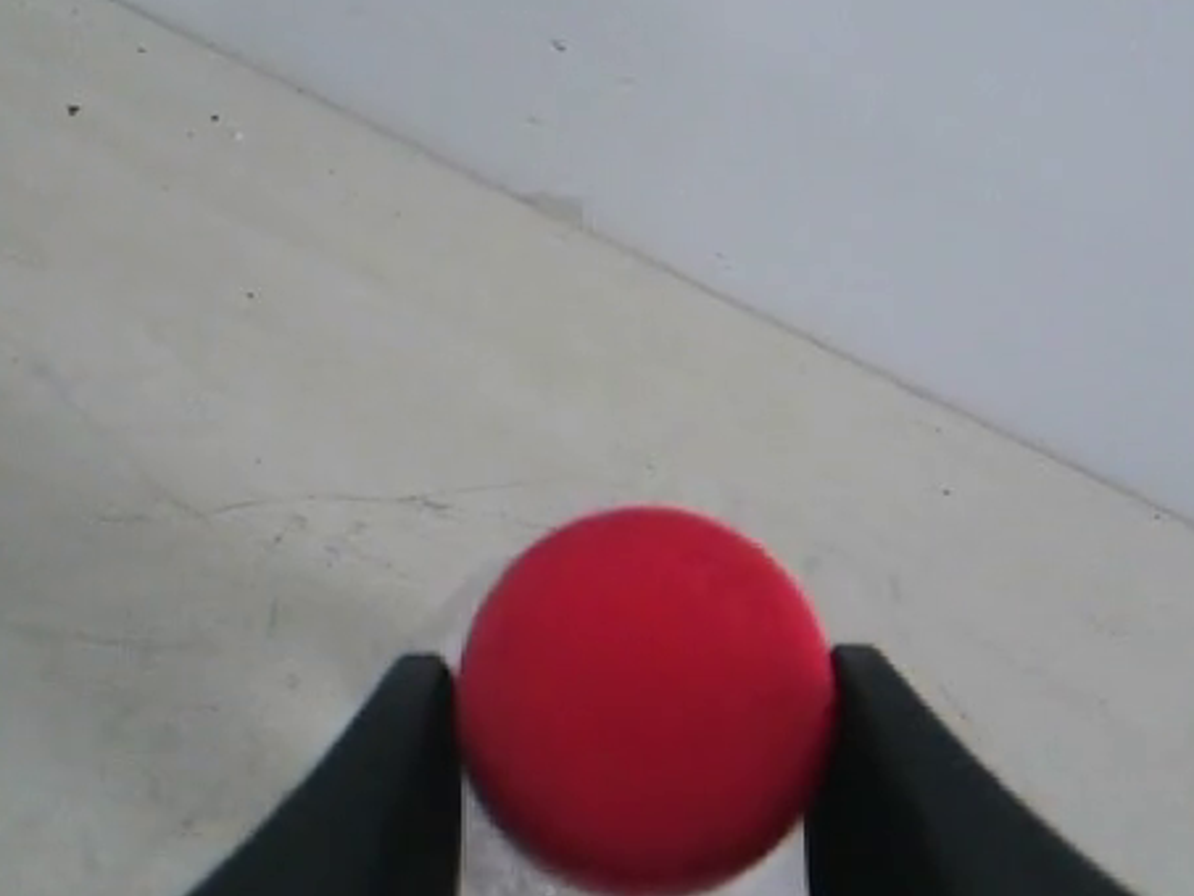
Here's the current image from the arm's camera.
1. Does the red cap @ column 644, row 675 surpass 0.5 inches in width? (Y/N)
Y
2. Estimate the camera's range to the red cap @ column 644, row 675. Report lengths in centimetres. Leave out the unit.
10.4
